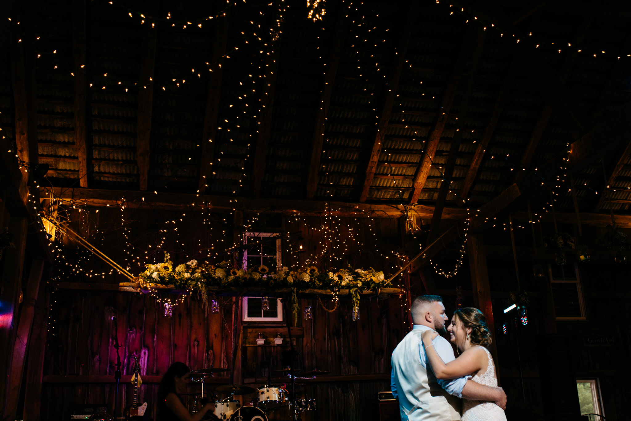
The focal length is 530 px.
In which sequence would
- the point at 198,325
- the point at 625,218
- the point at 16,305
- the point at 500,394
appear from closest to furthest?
the point at 500,394 < the point at 16,305 < the point at 198,325 < the point at 625,218

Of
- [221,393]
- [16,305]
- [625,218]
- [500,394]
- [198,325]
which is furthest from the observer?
[625,218]

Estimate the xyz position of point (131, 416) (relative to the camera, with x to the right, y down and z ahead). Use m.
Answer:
(-2.48, 2.77, 7.09)

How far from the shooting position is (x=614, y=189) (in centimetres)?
1034

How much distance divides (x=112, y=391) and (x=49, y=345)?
3.77ft

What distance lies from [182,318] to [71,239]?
2173 millimetres

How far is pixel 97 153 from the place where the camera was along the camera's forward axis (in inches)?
340

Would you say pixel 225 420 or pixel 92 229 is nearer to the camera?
pixel 225 420

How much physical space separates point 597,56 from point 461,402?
8030mm

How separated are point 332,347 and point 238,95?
445 cm

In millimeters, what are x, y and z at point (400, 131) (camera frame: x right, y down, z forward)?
(1516, -1404, 9375)

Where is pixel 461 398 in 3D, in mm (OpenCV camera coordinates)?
(894, 1152, 3234)

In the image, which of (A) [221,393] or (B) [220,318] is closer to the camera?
(A) [221,393]

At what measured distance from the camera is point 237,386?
277 inches

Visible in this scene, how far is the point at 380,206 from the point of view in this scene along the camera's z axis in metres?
9.82

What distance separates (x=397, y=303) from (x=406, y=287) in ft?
1.15

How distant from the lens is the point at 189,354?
8219 millimetres

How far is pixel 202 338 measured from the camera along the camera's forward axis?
8336 mm

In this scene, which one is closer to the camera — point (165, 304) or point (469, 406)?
point (469, 406)

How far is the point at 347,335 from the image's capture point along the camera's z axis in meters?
8.88

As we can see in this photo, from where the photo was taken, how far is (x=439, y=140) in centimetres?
948

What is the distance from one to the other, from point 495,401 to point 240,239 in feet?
20.5

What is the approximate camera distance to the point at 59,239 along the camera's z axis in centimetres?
820
